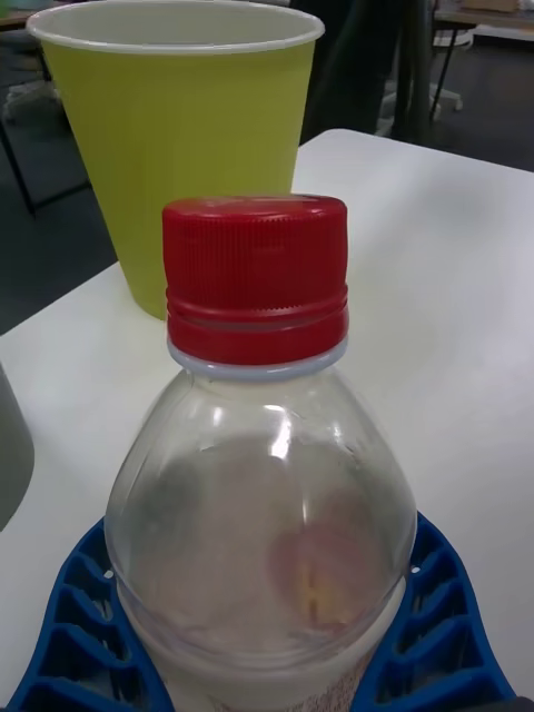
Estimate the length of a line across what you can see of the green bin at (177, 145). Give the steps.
Real size ≈ 18.3 cm
Edge pixels: (87, 171), (307, 84)
Size in pixels = sqrt((307 - 87)^2 + (171 - 84)^2) = 237 px
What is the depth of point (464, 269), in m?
0.511
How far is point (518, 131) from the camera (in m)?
3.178
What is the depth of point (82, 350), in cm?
39.9
